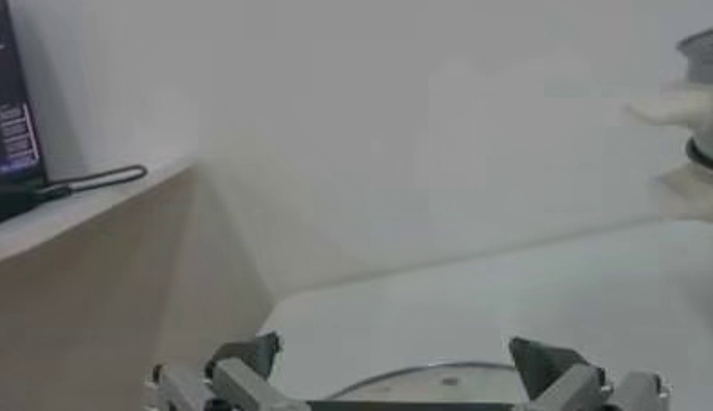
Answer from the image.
Comparing how far the point at column 24, row 101 and the point at column 638, row 283 are from the camera, the farther is the point at column 24, row 101.
Comparing how far the point at column 350, row 175 and the point at column 287, row 356 are from the camera, the farther is the point at column 350, row 175.
The vector from the point at column 375, row 17 to the point at column 641, row 47 has a length of 298mm.
The 3D distance between the point at column 24, row 101 and the point at column 388, row 40 comes to 452mm.
From where the picture was taken, the point at column 641, row 47 is about 639mm away.
A straight line from the point at column 638, row 283 to the point at column 350, row 175 would be 344mm long.
